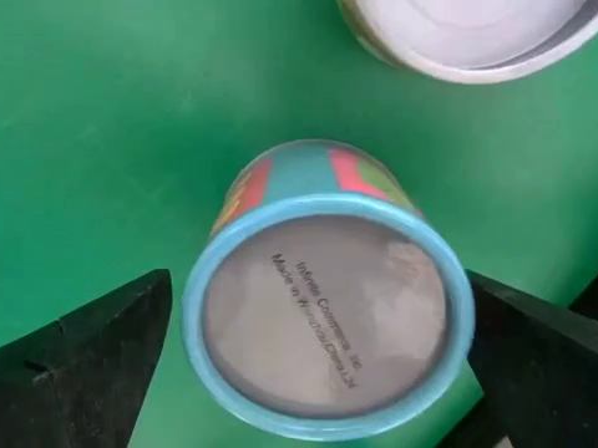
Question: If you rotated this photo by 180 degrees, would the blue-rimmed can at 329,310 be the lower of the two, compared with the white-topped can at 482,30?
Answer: no

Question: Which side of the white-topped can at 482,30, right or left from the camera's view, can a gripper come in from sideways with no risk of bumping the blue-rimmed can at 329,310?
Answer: right

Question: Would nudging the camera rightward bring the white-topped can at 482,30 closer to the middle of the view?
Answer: yes

